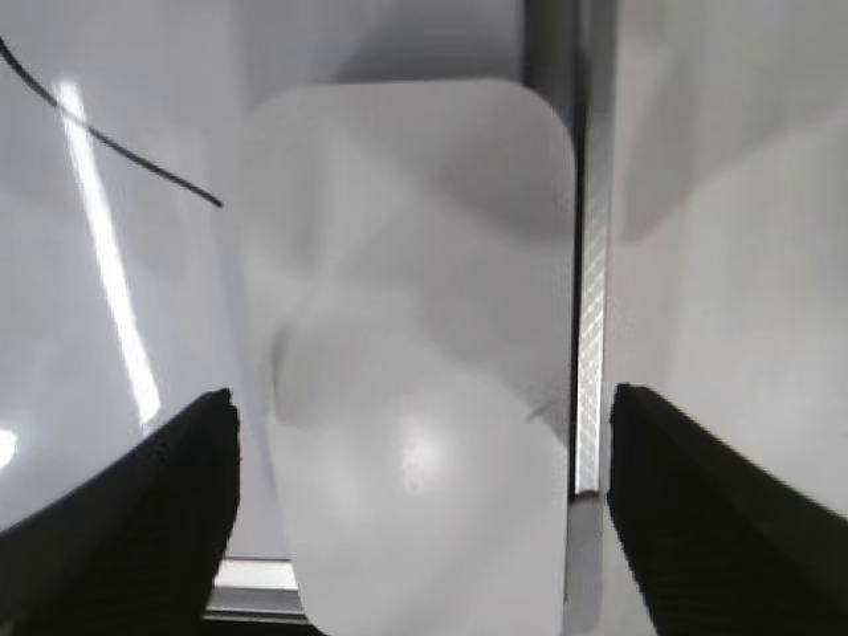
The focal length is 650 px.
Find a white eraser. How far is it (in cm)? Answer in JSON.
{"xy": [410, 290], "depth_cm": 11.9}
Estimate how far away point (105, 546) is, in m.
0.074
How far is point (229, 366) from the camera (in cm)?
16.7
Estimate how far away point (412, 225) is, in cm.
11.6
